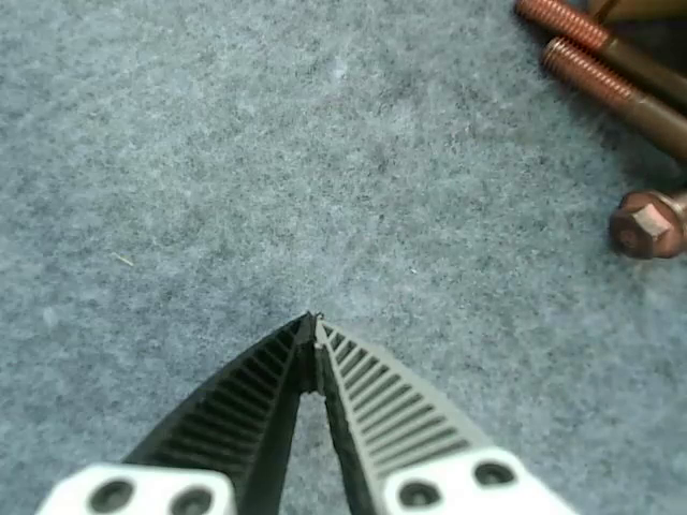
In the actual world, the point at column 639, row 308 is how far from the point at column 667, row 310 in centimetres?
0.8 centimeters
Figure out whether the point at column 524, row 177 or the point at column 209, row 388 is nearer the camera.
the point at column 209, row 388
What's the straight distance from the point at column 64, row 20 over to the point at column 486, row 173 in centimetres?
13.0 centimeters
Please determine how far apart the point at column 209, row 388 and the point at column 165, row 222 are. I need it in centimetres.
5.8 centimeters
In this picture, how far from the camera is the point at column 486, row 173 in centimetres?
13.9 centimeters
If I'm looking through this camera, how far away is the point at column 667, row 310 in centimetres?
13.6 centimeters
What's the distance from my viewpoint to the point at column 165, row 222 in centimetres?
13.7 centimeters
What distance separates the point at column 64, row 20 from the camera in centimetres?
14.1 centimeters
